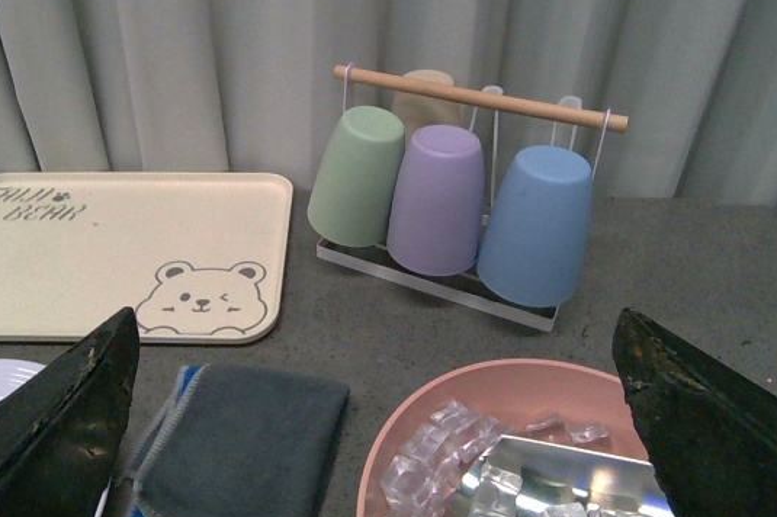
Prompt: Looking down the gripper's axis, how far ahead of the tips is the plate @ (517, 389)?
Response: Depth-wise, along the approach, the plate @ (517, 389) lies in front of the fingers by 6.1 inches.

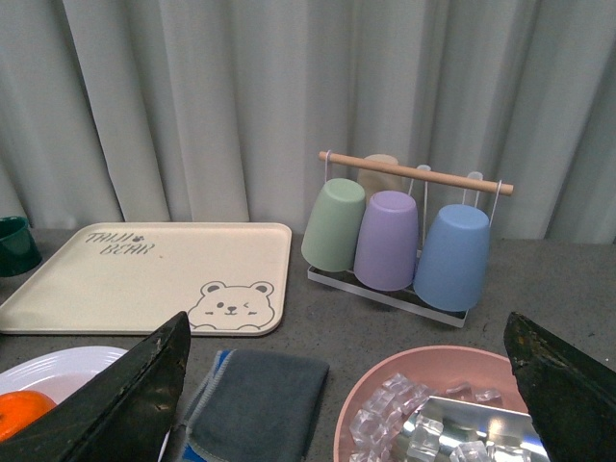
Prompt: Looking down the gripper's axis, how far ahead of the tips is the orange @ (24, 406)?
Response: Depth-wise, along the approach, the orange @ (24, 406) lies in front of the fingers by 5.6 inches.

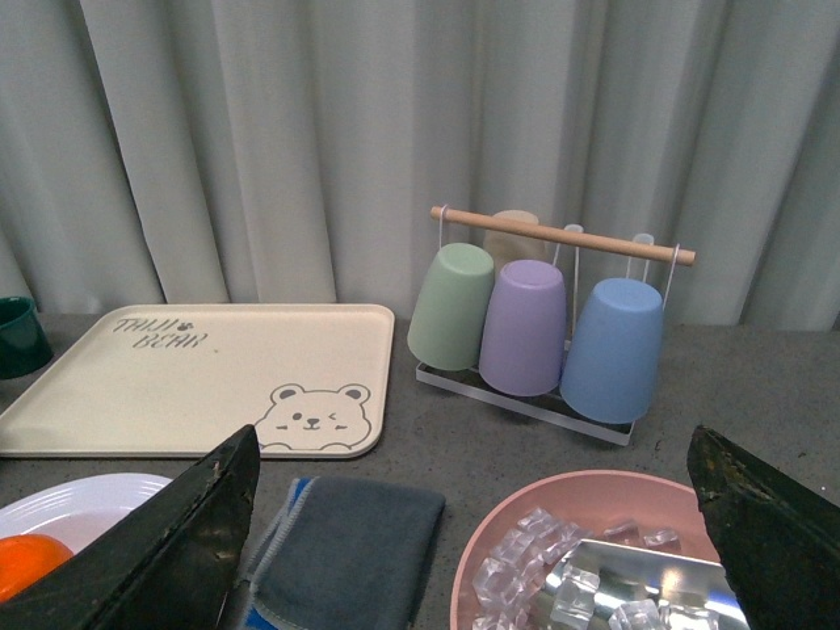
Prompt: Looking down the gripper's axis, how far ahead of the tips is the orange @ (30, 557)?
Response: Depth-wise, along the approach, the orange @ (30, 557) lies in front of the fingers by 5.5 inches.

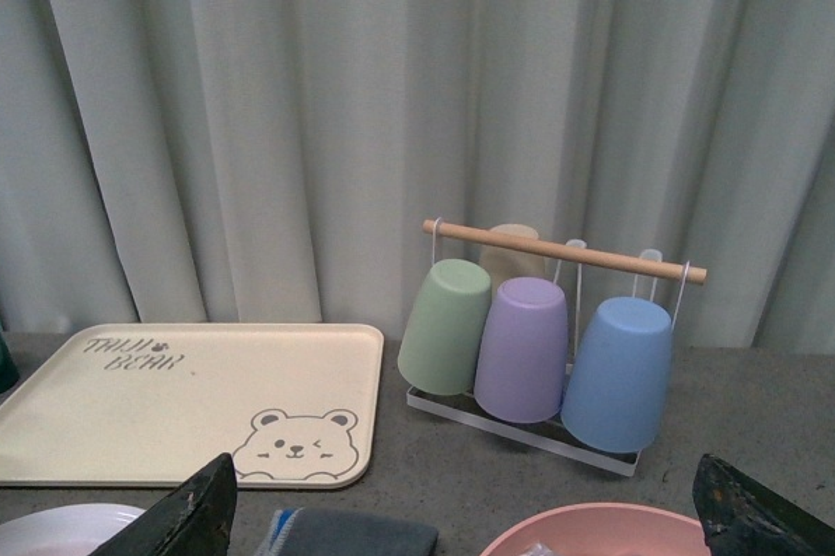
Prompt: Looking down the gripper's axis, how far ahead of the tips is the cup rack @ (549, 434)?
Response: Depth-wise, along the approach, the cup rack @ (549, 434) lies in front of the fingers by 12.5 inches.

